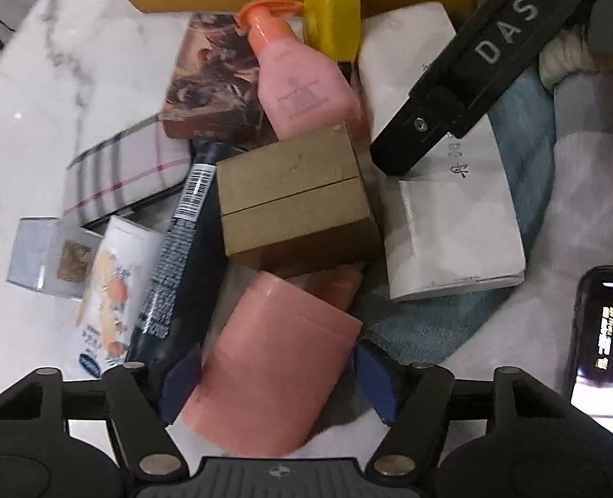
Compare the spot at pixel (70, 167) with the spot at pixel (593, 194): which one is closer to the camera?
The spot at pixel (593, 194)

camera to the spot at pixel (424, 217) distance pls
15.1 cm

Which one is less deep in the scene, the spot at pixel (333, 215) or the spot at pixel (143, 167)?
The spot at pixel (333, 215)

